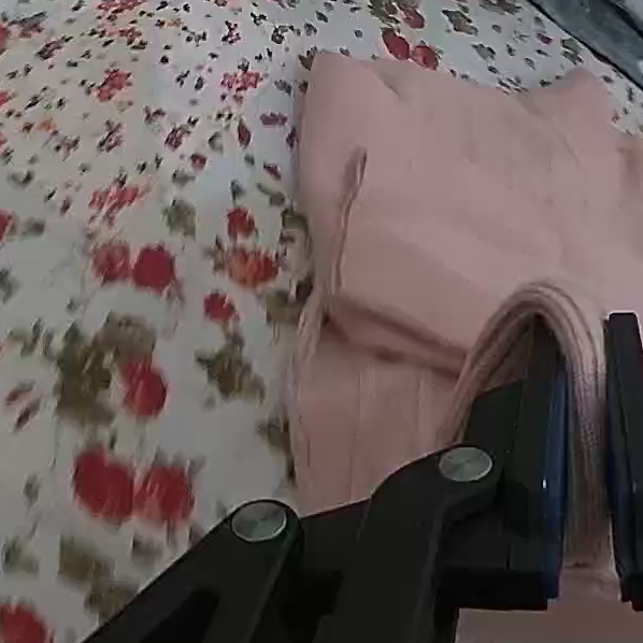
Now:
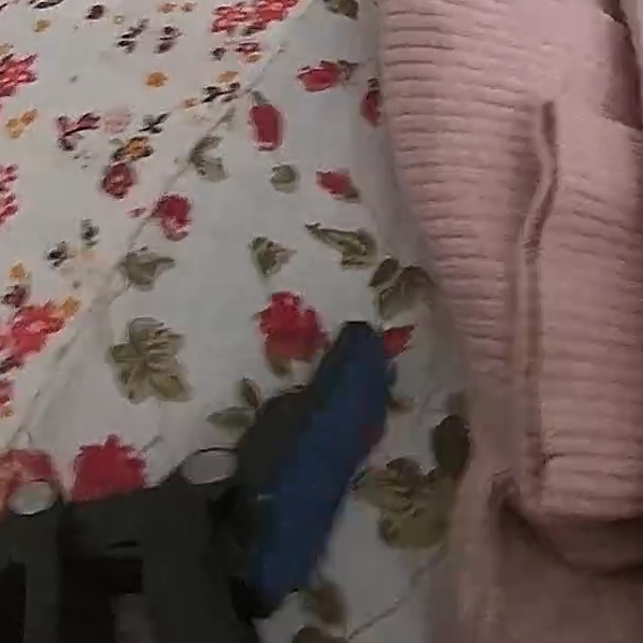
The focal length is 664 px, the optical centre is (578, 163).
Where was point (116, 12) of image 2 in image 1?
[174, 63]
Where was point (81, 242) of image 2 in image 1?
[154, 163]
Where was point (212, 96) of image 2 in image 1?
[220, 116]
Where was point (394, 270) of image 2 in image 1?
[291, 212]
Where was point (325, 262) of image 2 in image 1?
[261, 201]
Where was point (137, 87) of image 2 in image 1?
[184, 103]
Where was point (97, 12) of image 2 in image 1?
[164, 60]
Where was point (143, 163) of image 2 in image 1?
[186, 137]
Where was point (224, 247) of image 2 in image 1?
[218, 180]
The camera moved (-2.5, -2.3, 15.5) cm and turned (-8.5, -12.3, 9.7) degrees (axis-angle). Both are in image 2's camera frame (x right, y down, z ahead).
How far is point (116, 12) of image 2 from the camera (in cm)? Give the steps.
Same point in image 1: (174, 63)
Lens distortion: too large to triangulate
Depth by eye ≈ 11.9 cm
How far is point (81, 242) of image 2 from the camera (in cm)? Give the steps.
Same point in image 1: (154, 163)
Lens distortion: too large to triangulate
Depth by eye ≈ 9.1 cm
